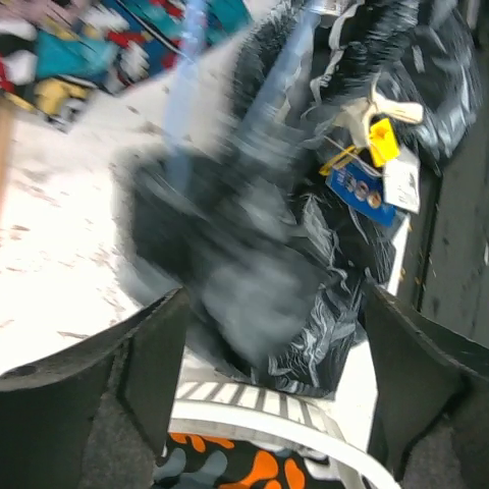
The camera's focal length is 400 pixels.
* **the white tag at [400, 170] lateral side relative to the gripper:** right
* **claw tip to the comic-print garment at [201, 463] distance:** 29.8cm
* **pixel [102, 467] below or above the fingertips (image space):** below
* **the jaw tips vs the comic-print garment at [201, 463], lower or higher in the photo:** higher
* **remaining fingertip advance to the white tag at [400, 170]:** 26.2cm
